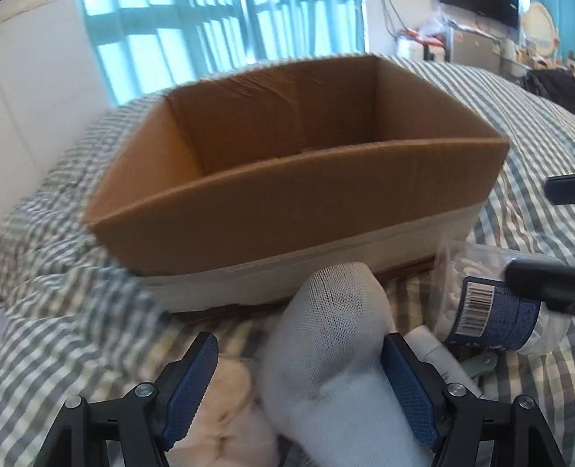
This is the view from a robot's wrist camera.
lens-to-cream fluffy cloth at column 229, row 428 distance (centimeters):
9.8
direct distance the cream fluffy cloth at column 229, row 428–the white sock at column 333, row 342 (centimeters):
7.0
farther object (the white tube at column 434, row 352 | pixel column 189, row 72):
pixel column 189, row 72
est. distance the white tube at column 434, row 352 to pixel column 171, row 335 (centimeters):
16.2
